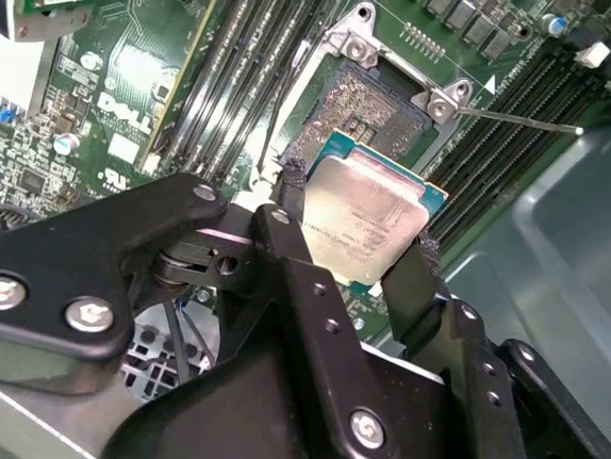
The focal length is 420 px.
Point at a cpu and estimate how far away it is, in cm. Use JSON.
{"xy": [366, 211], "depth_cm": 14.2}
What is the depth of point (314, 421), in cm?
6.3
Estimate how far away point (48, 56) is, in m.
0.185
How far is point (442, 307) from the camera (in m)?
0.124
